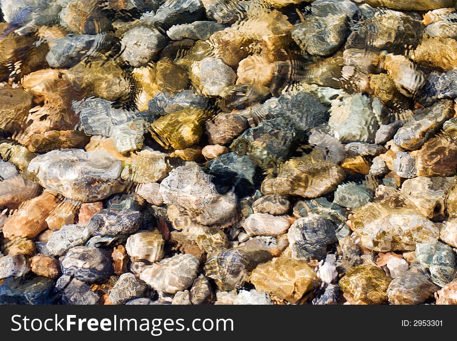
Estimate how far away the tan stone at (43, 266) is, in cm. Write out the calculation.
Edges: (30, 266), (59, 266)
True size ≈ 21.7 cm
Size in pixels = 59 − 30 = 29 px
Focal length ≈ 380 px
Depth = focal length × true size / size in pixels = 380 × 21.7 / 29 = 284.3 cm
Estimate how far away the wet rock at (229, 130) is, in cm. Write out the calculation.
Edges: (205, 127), (248, 127)
True size ≈ 37.3 cm
Size in pixels = 248 − 205 = 43 px
Depth = focal length × true size / size in pixels = 380 × 37.3 / 43 = 329.6 cm
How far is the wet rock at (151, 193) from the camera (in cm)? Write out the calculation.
Edges: (136, 194), (161, 194)
True size ≈ 20.6 cm
Size in pixels = 161 − 136 = 25 px
Depth = focal length × true size / size in pixels = 380 × 20.6 / 25 = 313.1 cm
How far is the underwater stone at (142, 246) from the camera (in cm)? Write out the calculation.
Edges: (125, 245), (164, 245)
True size ≈ 29.3 cm
Size in pixels = 164 − 125 = 39 px
Depth = focal length × true size / size in pixels = 380 × 29.3 / 39 = 285.5 cm
